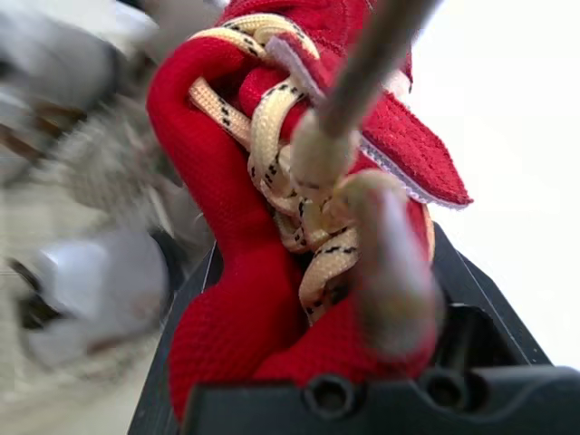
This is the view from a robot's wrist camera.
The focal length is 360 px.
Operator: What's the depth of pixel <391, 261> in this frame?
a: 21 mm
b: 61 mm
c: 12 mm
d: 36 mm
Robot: b
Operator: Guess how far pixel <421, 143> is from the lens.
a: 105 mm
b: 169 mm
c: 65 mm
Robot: c
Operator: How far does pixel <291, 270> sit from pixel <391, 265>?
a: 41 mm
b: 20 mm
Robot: b
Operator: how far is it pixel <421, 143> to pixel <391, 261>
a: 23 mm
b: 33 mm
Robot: a
